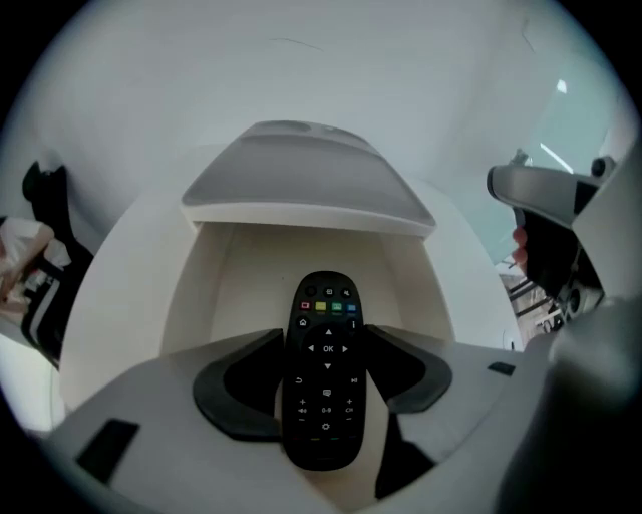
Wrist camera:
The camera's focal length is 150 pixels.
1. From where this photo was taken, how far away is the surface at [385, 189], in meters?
0.119 m.
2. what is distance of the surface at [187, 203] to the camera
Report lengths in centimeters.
6.8 cm from the camera.
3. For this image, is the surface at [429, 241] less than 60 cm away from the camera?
Yes.
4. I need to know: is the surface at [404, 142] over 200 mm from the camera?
Yes.
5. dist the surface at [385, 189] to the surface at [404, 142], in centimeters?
37.1 cm or so.
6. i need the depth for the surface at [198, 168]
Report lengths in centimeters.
Roughly 24.6 cm from the viewpoint.
